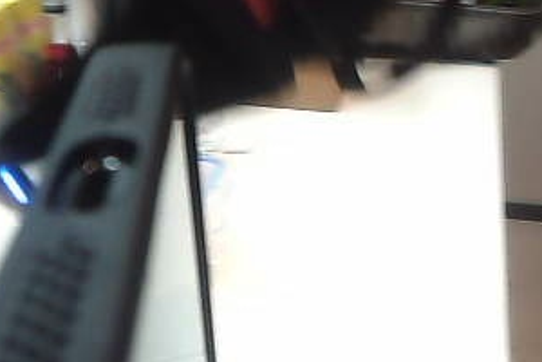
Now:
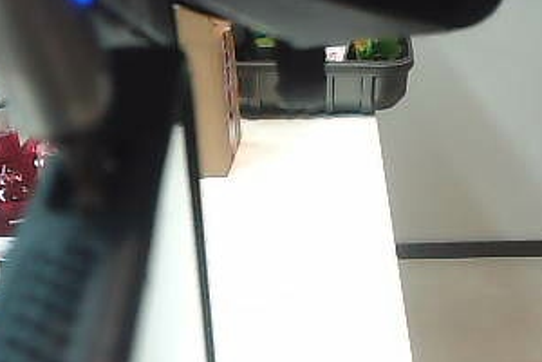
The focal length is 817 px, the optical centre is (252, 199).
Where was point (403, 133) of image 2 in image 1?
[519, 86]
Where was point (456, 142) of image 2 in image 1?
out of view
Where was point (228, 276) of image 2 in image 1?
[328, 209]
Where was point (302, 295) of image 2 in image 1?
[401, 238]
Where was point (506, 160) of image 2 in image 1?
out of view
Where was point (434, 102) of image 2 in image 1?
out of view
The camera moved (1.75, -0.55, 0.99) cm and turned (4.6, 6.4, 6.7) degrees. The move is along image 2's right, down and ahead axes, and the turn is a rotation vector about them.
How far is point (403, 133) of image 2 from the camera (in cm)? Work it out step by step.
Same point in image 1: (519, 86)
Lens distortion: small
Without the rotation = (519, 86) rotated by (-4.6, -6.4, -6.7) degrees = (409, 130)
Parallax in x = 409 - 403 = 6 px, too small to triangulate
Depth ≈ 250.1 cm
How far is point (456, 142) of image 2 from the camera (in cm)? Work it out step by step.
Same point in image 1: out of view, so can't triangulate
Depth ≈ 249.2 cm
